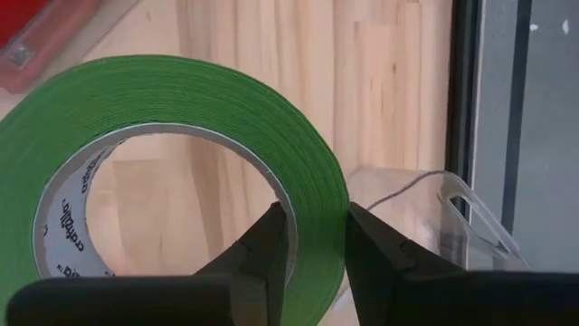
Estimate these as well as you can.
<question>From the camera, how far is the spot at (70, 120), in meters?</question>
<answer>The camera is separated from the spot at (70, 120) by 0.080 m.</answer>
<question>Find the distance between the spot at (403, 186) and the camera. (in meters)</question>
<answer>Measured from the camera, the spot at (403, 186) is 0.321 m away.</answer>
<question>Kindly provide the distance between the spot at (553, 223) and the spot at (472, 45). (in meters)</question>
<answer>The vector from the spot at (553, 223) to the spot at (472, 45) has a length of 1.716 m.</answer>
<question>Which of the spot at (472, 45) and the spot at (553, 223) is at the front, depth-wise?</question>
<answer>Of the spot at (472, 45) and the spot at (553, 223), the shallower in depth is the spot at (472, 45).</answer>
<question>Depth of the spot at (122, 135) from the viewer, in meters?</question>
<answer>The depth of the spot at (122, 135) is 0.083 m.</answer>
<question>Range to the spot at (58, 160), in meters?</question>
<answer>In camera coordinates, the spot at (58, 160) has a depth of 0.082 m.</answer>
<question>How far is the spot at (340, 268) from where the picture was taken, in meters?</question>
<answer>The distance between the lens and the spot at (340, 268) is 0.098 m.</answer>
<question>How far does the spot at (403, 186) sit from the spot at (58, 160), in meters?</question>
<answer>The 3D distance between the spot at (58, 160) and the spot at (403, 186) comes to 0.308 m.</answer>
